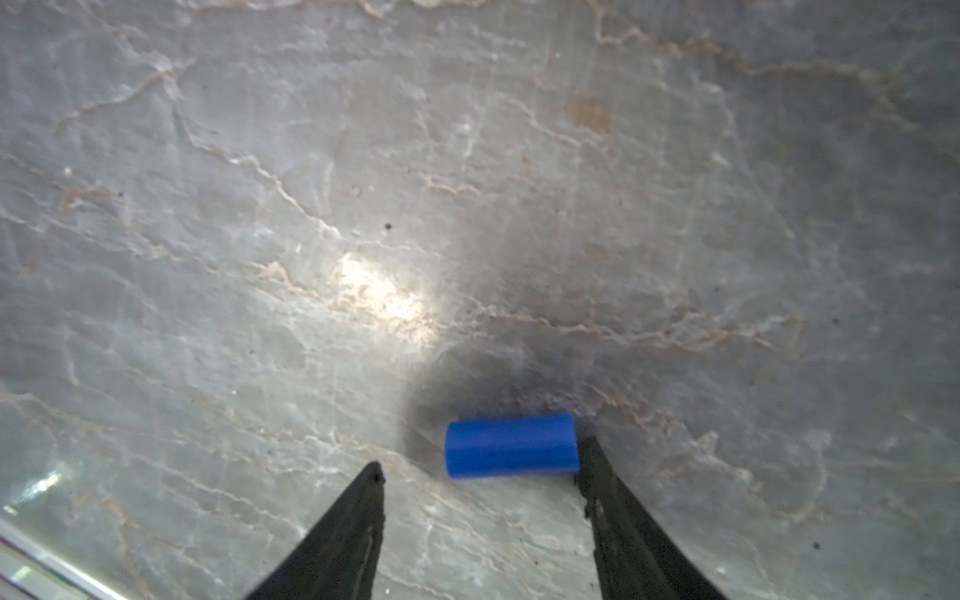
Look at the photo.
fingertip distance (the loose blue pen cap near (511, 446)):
1.7 cm
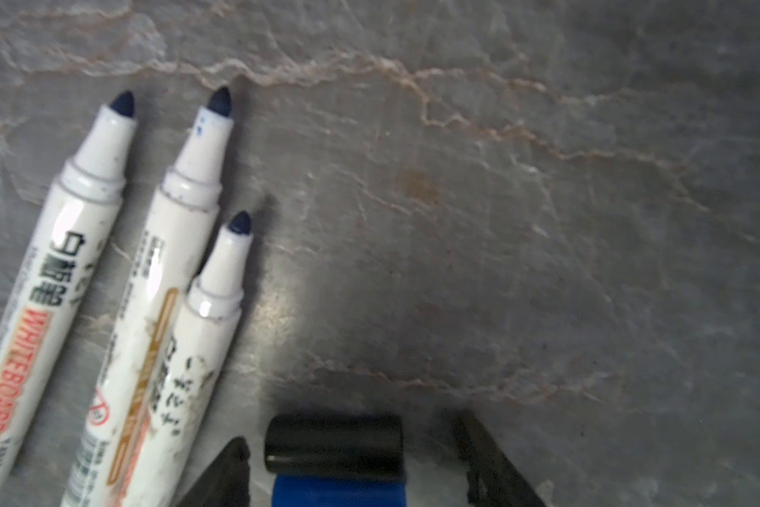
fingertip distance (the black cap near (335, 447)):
0.7 cm
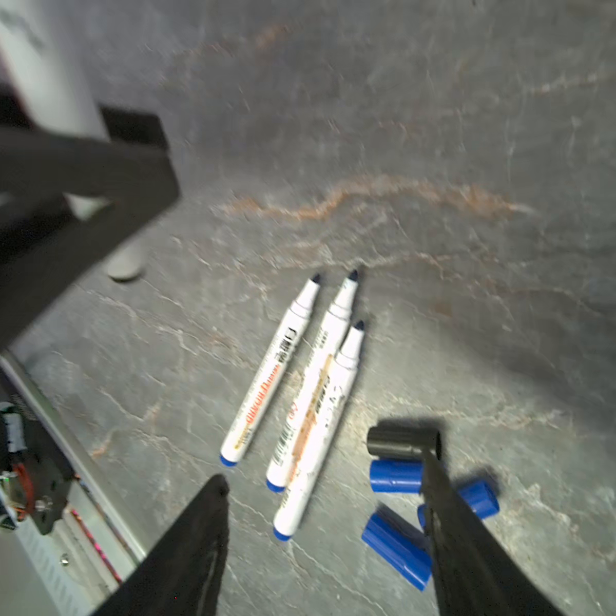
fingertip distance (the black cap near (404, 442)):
8.1 cm
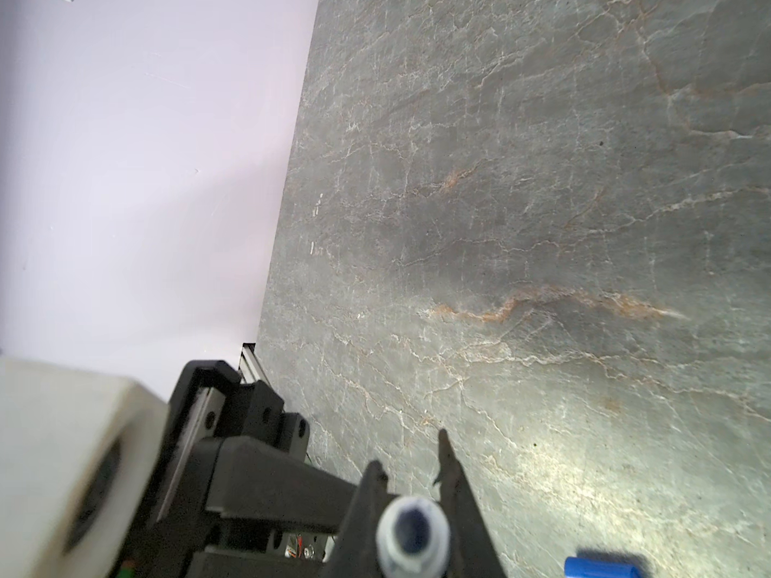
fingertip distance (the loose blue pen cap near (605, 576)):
15.3 cm
